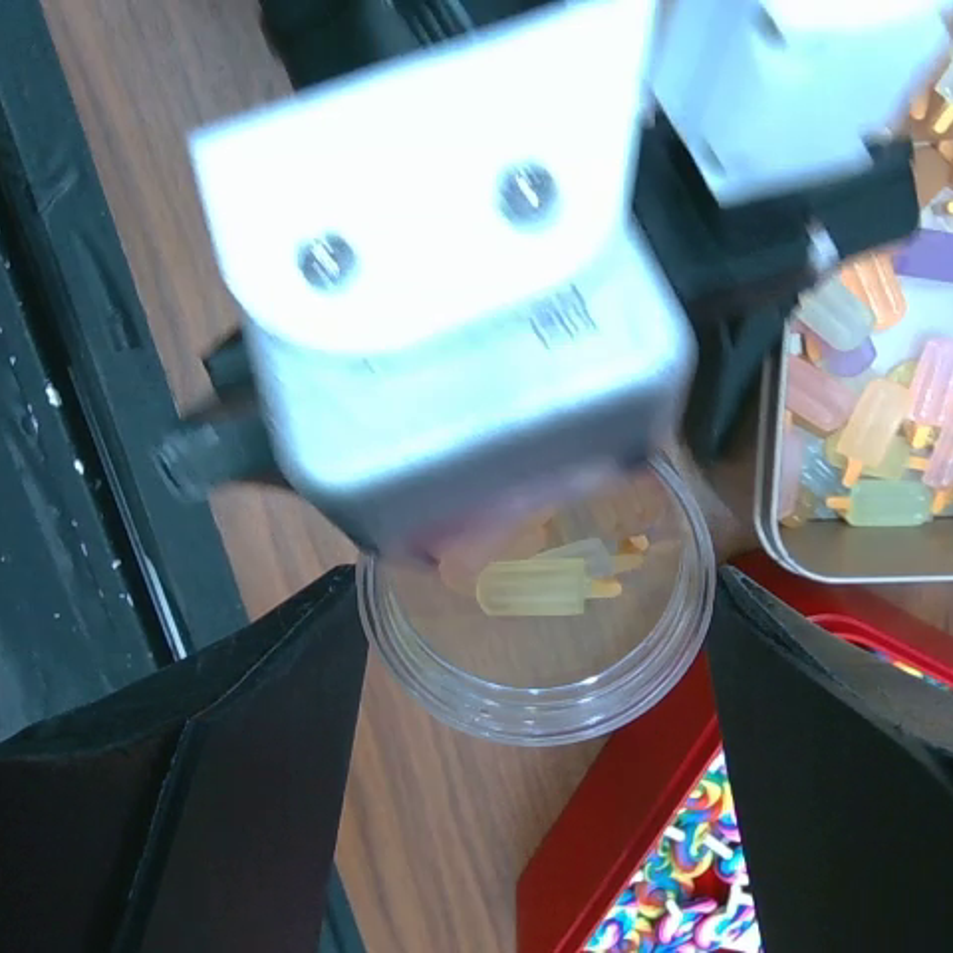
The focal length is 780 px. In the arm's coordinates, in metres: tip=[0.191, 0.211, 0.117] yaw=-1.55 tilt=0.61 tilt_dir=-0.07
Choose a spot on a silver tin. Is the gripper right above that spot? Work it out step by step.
Silver tin: at (797, 507)
Where the gripper would land: (519, 457)
Gap right in the image ~ 0.092 m
Gap up in the image ~ -0.018 m
Image right, in the arm's axes = (cos(yaw), sin(yaw)) = (cos(-1.55), sin(-1.55)) = (0.021, -1.000)
Image up, in the arm's axes = (-sin(yaw), cos(yaw)) = (1.000, 0.021)
Move = gap right * image right + gap up * image up = 0.092 * (0.021, -1.000) + (-0.018) * (1.000, 0.021) = (-0.016, -0.092) m
Target = tip + move = (0.191, 0.211) + (-0.016, -0.092) = (0.175, 0.119) m
Length of the move = sqrt((-0.016)**2 + (-0.092)**2) = 0.093 m
Lined up (within 0.02 m)? 0.093 >= 0.02, so no
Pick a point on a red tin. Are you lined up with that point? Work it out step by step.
Red tin: at (618, 874)
Where the gripper would land: (519, 457)
Gap right in the image ~ 0.028 m
Gap up in the image ~ -0.120 m
Image right, in the arm's axes = (cos(yaw), sin(yaw)) = (cos(-1.55), sin(-1.55)) = (0.021, -1.000)
Image up, in the arm's axes = (-sin(yaw), cos(yaw)) = (1.000, 0.021)
Move = gap right * image right + gap up * image up = 0.028 * (0.021, -1.000) + (-0.120) * (1.000, 0.021) = (-0.119, -0.031) m
Target = tip + move = (0.191, 0.211) + (-0.119, -0.031) = (0.072, 0.180) m
Length of the move = sqrt((-0.119)**2 + (-0.031)**2) = 0.123 m
Lined up (within 0.02 m)? 0.123 >= 0.02, so no
